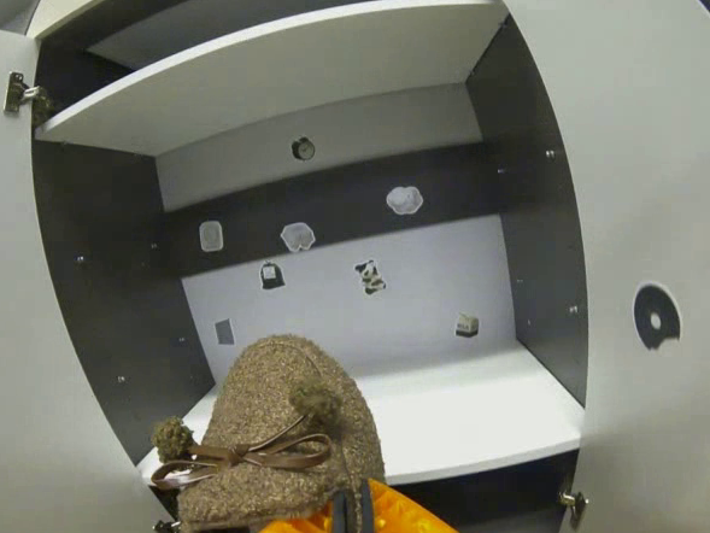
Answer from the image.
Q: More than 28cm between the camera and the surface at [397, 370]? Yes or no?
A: yes
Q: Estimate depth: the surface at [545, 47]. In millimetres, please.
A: ~217mm
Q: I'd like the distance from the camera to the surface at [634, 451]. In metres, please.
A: ~0.192m
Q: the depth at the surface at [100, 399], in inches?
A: ~13.1in
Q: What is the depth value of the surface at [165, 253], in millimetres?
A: ~552mm
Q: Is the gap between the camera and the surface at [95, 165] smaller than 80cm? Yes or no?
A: yes
